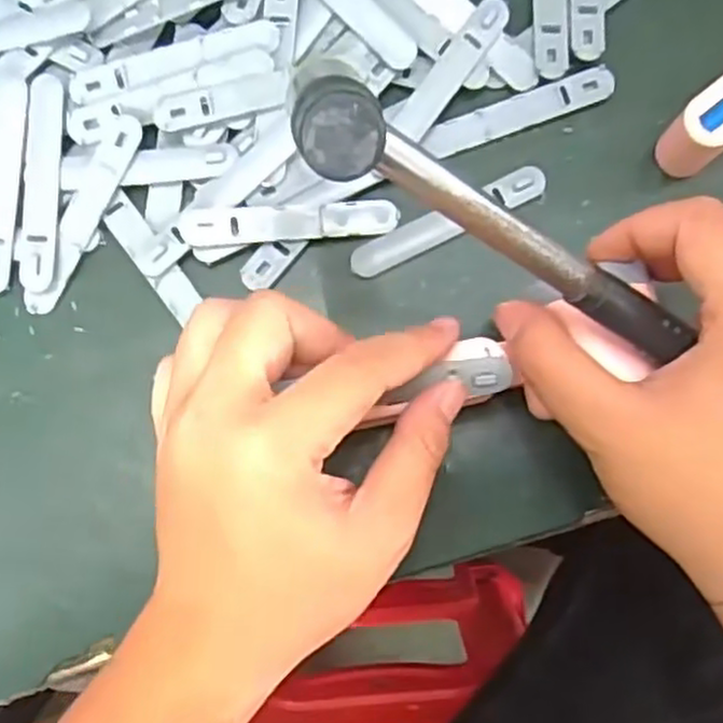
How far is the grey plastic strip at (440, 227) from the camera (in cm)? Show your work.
Edges: (350, 270), (544, 175)
Actual size ≈ 9.7 cm
Size in the image = √((544 - 350)² + (270 - 175)²) = 216 px
Focal length ≈ 760 px
Distance = focal length · actual size / size in the image = 760 · 9.7 / 216 = 34.1 cm
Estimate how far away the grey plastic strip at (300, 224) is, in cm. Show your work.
Edges: (177, 229), (399, 216)
Actual size ≈ 9.9 cm
Size in the image = √((399 - 177)² + (229 - 216)²) = 222 px
Distance = focal length · actual size / size in the image = 760 · 9.9 / 222 = 33.9 cm
